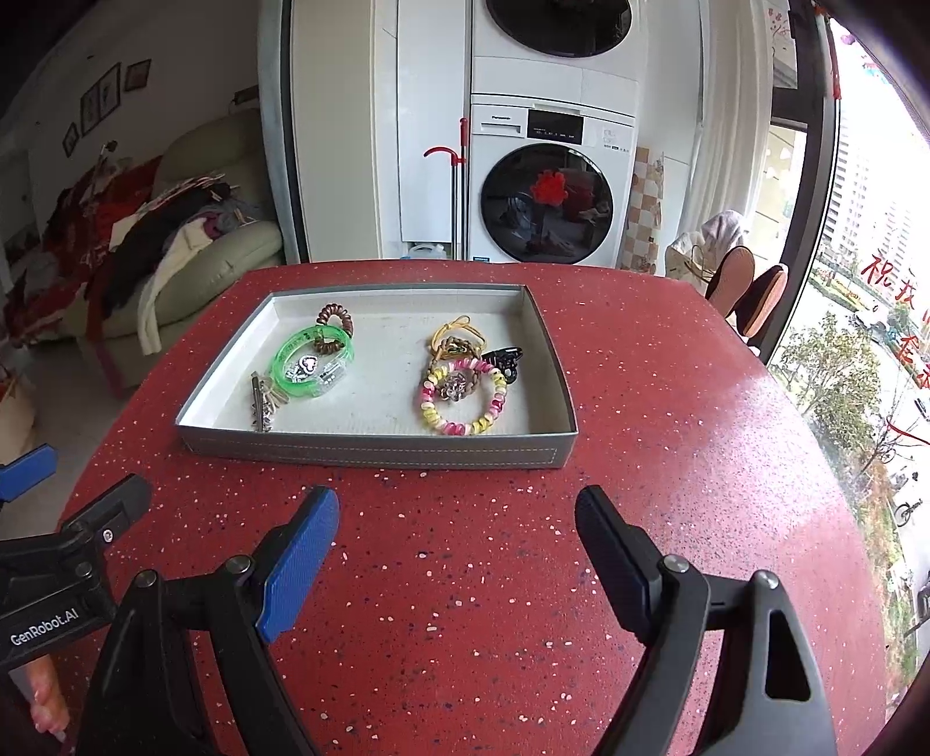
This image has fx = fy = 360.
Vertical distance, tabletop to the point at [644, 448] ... 0 mm
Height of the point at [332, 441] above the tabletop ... 32 mm
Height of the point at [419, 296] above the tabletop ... 23 mm
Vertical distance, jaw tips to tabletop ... 80 mm
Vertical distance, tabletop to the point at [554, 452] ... 21 mm
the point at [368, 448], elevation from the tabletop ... 26 mm
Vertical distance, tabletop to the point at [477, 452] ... 22 mm
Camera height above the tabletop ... 195 mm
